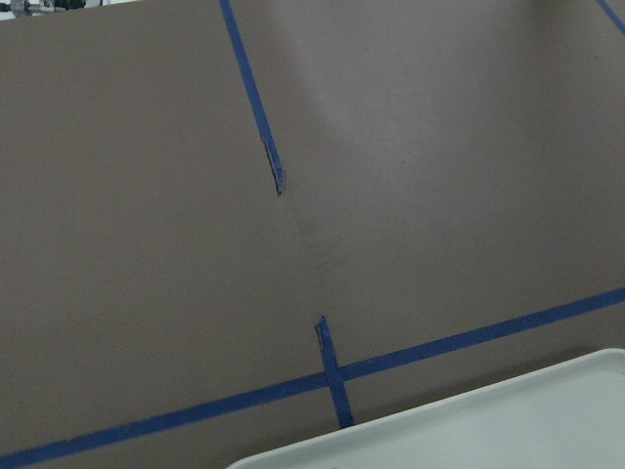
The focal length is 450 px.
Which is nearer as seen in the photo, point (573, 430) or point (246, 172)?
point (573, 430)

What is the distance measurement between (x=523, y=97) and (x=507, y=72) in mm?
31

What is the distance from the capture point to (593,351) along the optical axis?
0.32 m

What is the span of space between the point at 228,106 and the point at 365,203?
0.15 meters

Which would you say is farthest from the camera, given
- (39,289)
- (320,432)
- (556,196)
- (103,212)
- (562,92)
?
(562,92)

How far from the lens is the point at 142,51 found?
16.60 inches

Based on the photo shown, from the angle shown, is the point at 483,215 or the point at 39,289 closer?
the point at 39,289

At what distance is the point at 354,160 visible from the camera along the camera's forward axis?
37.9 cm

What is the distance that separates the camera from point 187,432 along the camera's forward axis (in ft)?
0.94

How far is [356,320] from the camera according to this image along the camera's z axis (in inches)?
12.64

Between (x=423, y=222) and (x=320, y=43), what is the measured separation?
0.21 meters

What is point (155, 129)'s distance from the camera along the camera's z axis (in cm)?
38.5

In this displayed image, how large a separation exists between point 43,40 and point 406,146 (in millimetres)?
349

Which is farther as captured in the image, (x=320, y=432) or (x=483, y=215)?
(x=483, y=215)

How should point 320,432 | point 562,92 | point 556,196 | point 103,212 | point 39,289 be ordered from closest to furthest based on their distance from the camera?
point 320,432 → point 39,289 → point 103,212 → point 556,196 → point 562,92

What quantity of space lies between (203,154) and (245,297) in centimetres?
12.9

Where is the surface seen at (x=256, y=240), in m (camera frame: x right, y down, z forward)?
(-0.043, 0.003, 0.345)

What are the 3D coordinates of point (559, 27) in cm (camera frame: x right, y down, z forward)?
(25.1, -21.3, 46.1)

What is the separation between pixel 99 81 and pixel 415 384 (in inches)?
14.38

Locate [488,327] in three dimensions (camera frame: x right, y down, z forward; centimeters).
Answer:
(12.5, 6.4, 32.3)

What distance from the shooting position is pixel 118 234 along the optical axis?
0.34m

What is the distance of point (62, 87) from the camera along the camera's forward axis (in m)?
0.40

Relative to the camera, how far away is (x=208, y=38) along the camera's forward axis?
432mm
